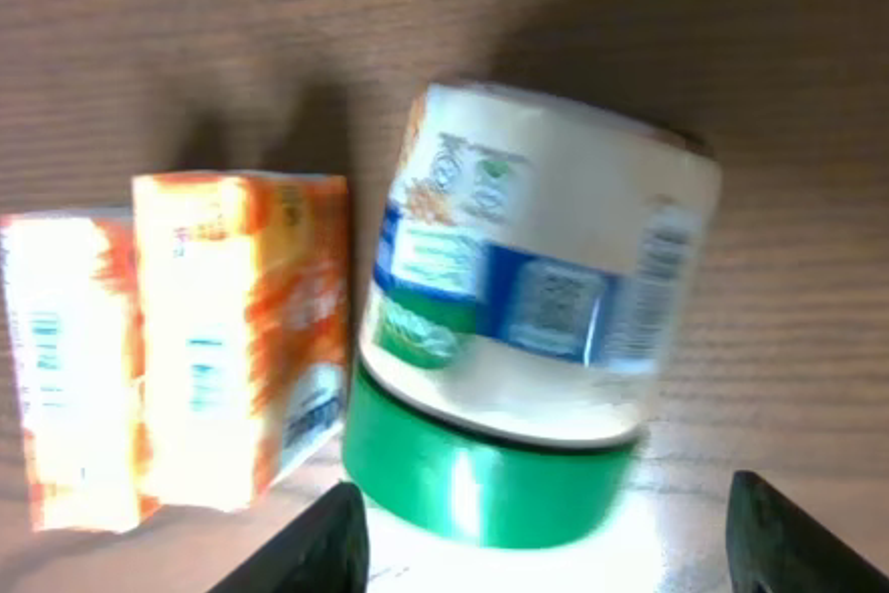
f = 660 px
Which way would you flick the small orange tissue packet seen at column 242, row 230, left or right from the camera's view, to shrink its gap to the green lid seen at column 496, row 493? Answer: right
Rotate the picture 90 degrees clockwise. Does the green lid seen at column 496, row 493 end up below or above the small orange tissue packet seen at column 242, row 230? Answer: below
